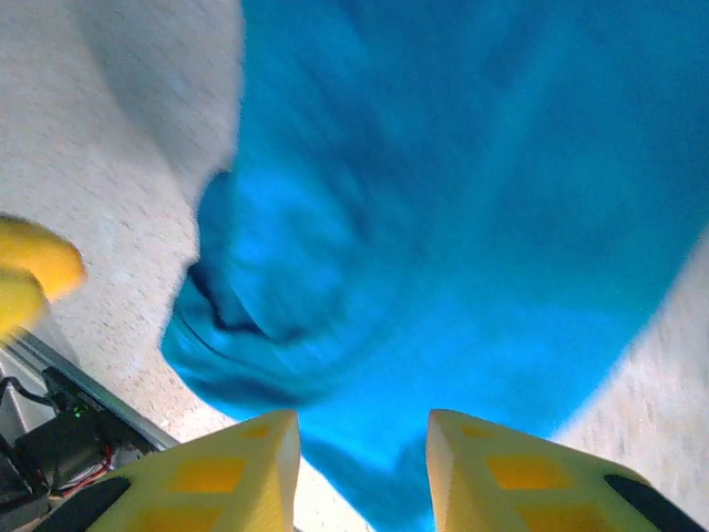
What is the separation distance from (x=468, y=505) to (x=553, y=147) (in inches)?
4.00

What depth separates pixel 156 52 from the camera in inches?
8.42

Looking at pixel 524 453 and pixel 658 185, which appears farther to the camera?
pixel 658 185

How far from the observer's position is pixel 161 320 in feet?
1.010

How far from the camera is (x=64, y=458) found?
408 mm

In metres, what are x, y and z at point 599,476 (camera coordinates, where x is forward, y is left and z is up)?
(0.062, -0.035, -0.030)

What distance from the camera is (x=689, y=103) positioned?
0.106 meters

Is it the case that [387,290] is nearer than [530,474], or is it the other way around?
[530,474]

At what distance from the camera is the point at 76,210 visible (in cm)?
32.3

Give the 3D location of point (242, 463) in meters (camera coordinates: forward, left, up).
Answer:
(0.069, 0.018, -0.031)

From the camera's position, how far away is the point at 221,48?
19.0cm

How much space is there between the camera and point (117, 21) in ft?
0.731

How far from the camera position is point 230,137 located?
20.5cm

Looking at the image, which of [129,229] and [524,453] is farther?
[129,229]

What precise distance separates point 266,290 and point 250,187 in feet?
0.128

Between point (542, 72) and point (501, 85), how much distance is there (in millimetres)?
11

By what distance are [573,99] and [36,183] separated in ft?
1.298

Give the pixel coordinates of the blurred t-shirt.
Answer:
(466, 200)
